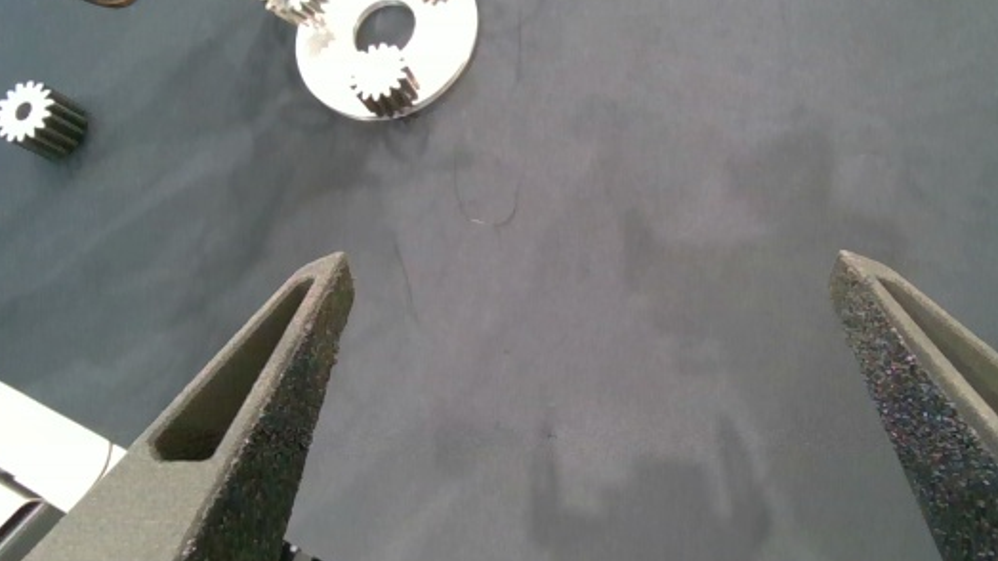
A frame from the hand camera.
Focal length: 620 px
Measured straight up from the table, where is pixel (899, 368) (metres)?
0.265 metres
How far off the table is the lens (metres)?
0.374 metres
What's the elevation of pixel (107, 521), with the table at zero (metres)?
0.311 metres
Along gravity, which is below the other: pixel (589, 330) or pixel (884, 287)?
pixel (589, 330)
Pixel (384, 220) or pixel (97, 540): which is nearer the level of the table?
pixel (384, 220)
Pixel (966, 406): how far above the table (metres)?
0.280 metres
